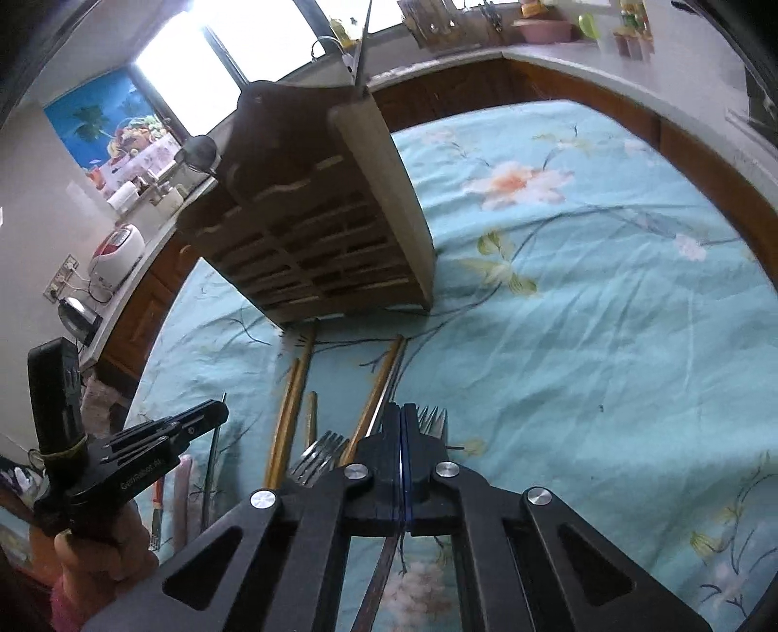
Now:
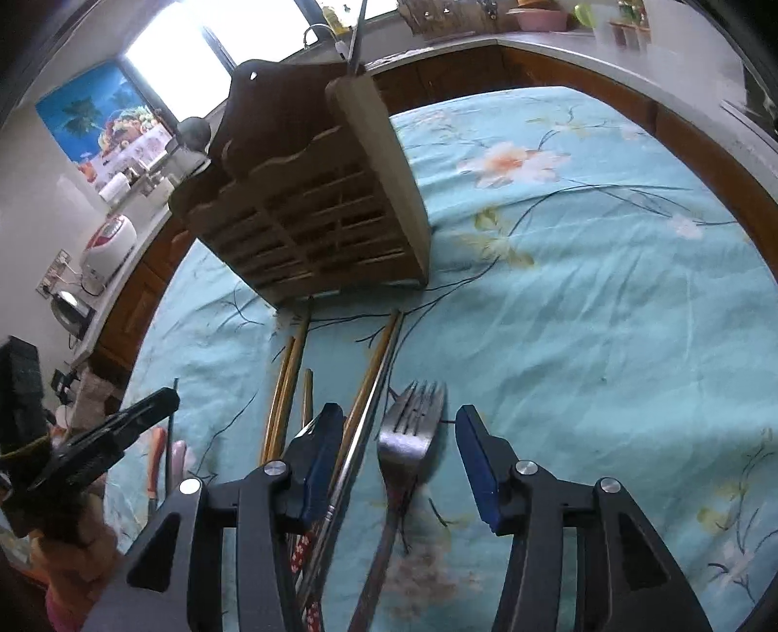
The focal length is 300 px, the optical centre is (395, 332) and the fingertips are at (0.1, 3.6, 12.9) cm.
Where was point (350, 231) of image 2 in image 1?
[353, 257]
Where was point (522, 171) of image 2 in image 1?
[527, 192]
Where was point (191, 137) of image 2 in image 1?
[197, 157]
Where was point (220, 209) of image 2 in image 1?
[226, 233]
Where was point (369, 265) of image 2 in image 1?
[373, 290]
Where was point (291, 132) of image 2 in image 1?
[294, 157]
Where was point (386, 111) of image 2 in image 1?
[389, 134]
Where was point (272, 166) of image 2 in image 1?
[276, 193]
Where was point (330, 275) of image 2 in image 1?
[334, 299]
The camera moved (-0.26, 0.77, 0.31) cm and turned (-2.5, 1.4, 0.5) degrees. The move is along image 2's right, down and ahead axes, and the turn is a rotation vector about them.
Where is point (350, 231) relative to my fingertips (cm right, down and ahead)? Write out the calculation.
Match in image 1: (353, 257)
Lens distortion: too large to triangulate
Estimated depth ≈ 16.6 cm
Right of the camera ≈ -2.6 cm
Down from the camera ≈ -5.9 cm
Offset = (right, down, depth) - fingertips = (-2.6, -5.9, 16.6) - (0.1, 3.6, 12.9) = (-2.7, -9.5, 3.7) cm
Is that point where the fingertips would close? no
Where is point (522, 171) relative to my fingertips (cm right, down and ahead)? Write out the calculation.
Match in image 1: (527, 192)
Lens distortion: too large to triangulate
Estimated depth ≈ 22.1 cm
Right of the camera ≈ 11.3 cm
Down from the camera ≈ -14.3 cm
Offset = (right, down, depth) - fingertips = (11.3, -14.3, 22.1) - (0.1, 3.6, 12.9) = (11.2, -17.9, 9.2) cm
Is that point where the fingertips would close? no
